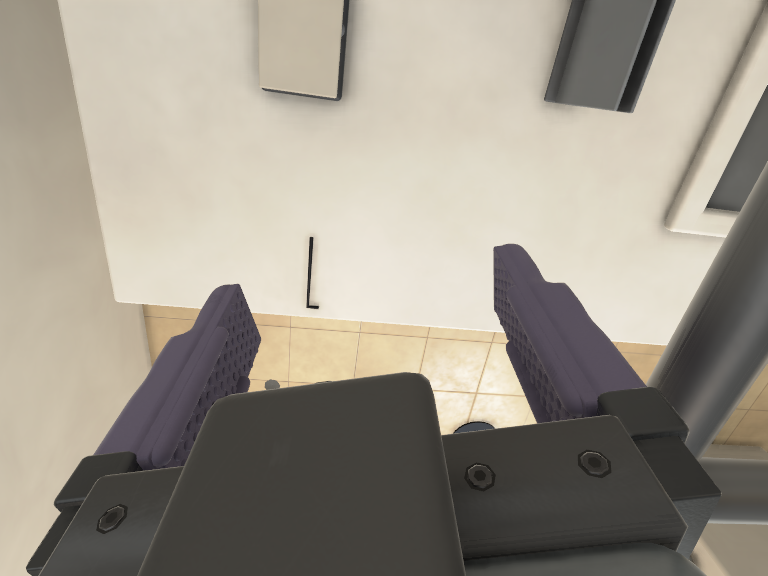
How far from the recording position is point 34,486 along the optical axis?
115.0 centimetres

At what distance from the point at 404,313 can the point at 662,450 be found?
0.609 m

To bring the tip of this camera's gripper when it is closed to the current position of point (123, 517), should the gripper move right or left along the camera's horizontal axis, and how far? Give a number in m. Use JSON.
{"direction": "left", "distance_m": 0.038}

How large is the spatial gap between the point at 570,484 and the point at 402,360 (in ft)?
6.178

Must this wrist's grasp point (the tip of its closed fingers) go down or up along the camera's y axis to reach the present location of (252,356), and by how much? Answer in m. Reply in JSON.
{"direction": "down", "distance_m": 0.023}

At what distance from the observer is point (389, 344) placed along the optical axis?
187.0cm

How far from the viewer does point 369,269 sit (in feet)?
2.103

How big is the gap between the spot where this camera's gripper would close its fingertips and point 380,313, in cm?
52.3

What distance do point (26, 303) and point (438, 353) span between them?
4.880 feet

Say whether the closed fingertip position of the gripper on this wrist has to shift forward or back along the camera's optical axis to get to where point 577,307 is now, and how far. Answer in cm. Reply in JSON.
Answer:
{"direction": "back", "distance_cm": 4.7}

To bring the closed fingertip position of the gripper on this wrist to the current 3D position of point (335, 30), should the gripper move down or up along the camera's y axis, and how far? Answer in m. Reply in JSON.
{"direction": "up", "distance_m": 0.286}

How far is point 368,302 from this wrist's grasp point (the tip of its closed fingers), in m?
0.511

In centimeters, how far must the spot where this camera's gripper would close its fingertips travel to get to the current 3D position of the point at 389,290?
50.3

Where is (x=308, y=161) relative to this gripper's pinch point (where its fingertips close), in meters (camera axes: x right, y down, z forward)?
(-0.099, -0.177, 0.401)

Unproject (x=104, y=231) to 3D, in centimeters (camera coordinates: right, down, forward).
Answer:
(-40.4, -8.2, 58.6)

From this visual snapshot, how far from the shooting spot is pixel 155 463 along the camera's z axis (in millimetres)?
91

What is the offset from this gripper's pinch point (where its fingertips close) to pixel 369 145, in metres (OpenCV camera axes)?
(-0.014, -0.198, 0.397)

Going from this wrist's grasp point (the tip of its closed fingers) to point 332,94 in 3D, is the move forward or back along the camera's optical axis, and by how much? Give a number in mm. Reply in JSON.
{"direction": "forward", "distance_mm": 317}

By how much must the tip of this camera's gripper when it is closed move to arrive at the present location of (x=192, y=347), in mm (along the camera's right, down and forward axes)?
(-52, 15, -37)

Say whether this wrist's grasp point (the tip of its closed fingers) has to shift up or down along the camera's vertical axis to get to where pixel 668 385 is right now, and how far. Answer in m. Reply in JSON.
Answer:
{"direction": "down", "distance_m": 0.024}
